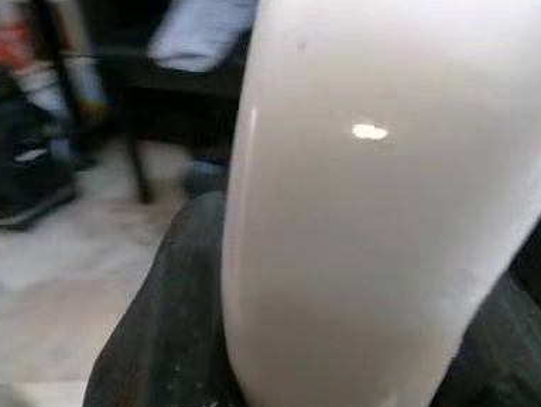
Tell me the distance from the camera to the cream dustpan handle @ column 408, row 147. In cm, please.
7.2 cm
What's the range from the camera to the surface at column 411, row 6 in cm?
6.9 cm
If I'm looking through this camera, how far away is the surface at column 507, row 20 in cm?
6.6 cm
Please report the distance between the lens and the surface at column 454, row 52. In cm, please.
6.8 cm
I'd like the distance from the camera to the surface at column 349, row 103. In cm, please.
7.3 cm
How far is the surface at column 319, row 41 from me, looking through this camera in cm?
7.4 cm
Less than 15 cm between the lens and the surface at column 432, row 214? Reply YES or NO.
YES
